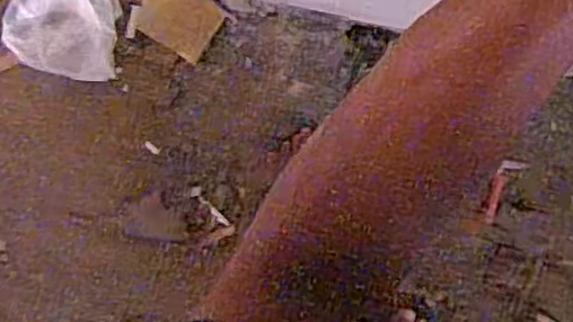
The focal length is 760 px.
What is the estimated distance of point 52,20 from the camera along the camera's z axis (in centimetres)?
139.5

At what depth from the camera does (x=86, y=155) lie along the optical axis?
57.70 inches

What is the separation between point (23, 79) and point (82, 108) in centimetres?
12.3

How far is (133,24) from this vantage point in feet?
4.609

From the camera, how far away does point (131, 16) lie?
140.1 cm

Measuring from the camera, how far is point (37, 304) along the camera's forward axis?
1469mm

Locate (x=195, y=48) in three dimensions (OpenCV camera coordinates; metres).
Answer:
(-0.174, -0.212, 1.418)

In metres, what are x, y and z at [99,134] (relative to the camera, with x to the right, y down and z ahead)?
(-0.363, -0.053, 1.459)

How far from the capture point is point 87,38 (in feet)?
4.610

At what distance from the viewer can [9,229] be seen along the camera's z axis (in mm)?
1432

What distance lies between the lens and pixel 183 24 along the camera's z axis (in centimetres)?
139.6

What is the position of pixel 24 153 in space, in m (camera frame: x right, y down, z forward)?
(-0.498, -0.016, 1.429)

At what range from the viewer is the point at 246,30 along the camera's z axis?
1.375 m

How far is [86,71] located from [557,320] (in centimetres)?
119.0
